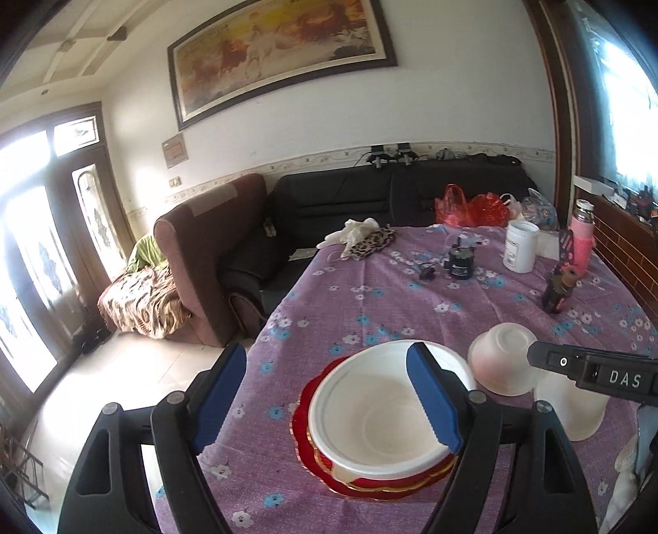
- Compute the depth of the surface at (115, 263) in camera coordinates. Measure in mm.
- 2293 millimetres
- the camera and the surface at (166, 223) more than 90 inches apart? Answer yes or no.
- No
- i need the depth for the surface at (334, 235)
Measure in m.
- 0.752 metres
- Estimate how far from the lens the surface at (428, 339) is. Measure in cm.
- 38.4 centimetres
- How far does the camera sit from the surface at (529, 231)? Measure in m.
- 0.434 metres
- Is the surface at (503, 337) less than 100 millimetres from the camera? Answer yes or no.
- No
